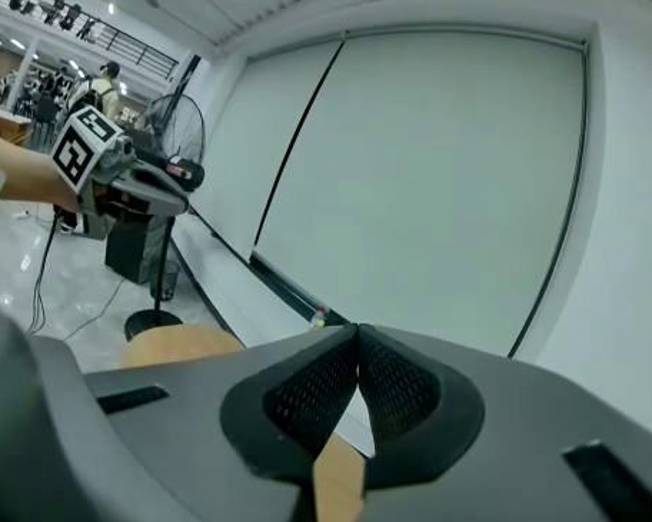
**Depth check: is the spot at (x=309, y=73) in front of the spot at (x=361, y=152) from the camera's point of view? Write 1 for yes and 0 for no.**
0

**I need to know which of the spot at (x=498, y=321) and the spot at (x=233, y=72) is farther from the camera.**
the spot at (x=233, y=72)

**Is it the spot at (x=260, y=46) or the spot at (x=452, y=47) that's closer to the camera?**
the spot at (x=452, y=47)

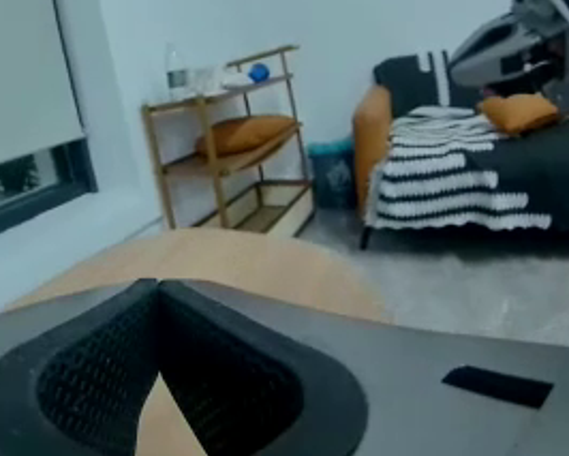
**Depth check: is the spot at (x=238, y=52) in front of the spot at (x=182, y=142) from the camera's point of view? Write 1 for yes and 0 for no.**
0

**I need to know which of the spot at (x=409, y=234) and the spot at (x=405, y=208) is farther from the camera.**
the spot at (x=409, y=234)

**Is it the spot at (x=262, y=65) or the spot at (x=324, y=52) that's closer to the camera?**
the spot at (x=262, y=65)

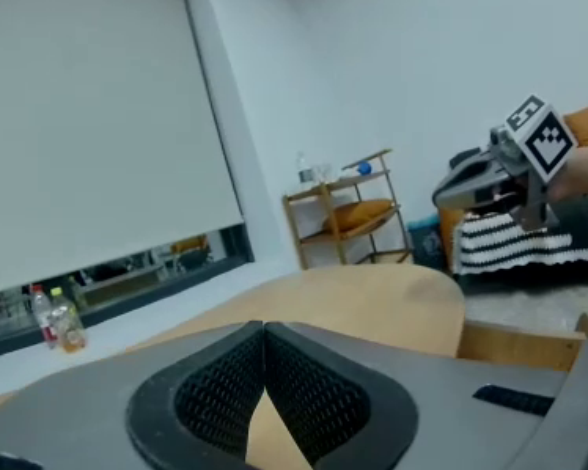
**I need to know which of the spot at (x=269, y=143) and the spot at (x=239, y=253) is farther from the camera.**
the spot at (x=239, y=253)

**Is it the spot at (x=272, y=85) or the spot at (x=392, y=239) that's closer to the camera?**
the spot at (x=272, y=85)

